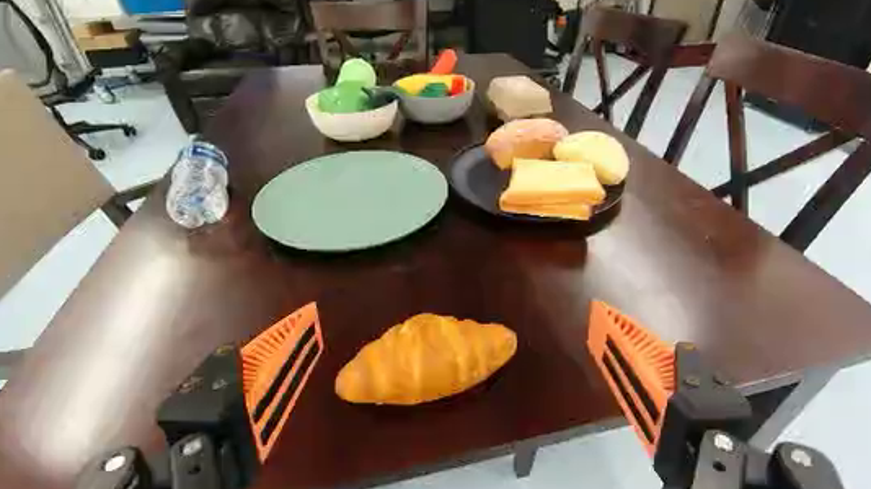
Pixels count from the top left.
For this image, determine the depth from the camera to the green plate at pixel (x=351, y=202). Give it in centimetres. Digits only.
52.8
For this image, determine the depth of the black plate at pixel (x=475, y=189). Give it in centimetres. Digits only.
56.1
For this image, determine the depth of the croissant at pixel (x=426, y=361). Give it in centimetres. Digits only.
28.6
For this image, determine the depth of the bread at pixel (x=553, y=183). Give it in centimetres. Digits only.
48.7
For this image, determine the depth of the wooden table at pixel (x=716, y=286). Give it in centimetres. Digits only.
40.1
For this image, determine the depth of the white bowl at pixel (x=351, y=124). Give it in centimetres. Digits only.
66.9
